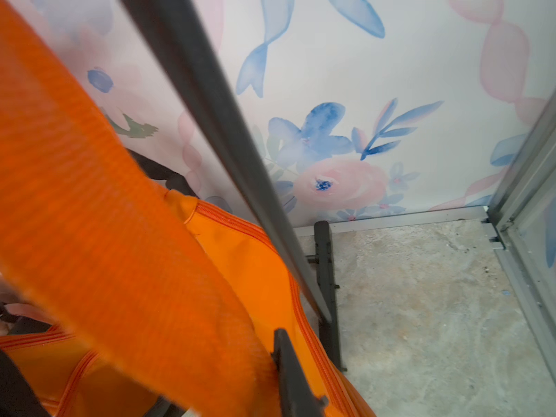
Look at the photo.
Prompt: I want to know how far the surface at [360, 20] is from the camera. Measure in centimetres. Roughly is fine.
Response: 22 centimetres

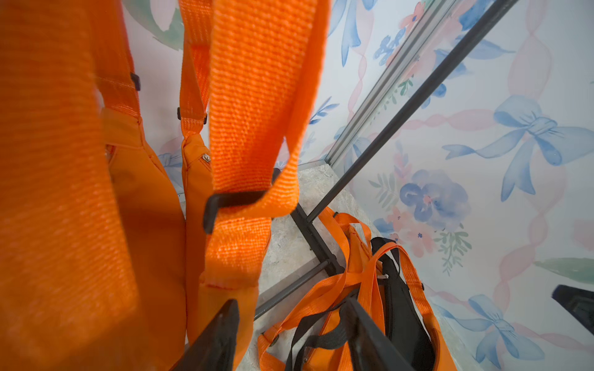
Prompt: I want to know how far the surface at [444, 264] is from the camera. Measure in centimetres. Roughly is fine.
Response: 55 centimetres

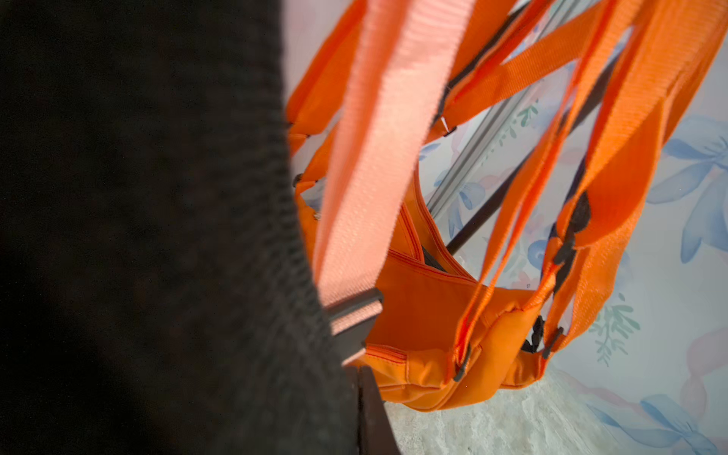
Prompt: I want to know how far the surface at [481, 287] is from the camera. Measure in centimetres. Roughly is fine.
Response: 16 centimetres

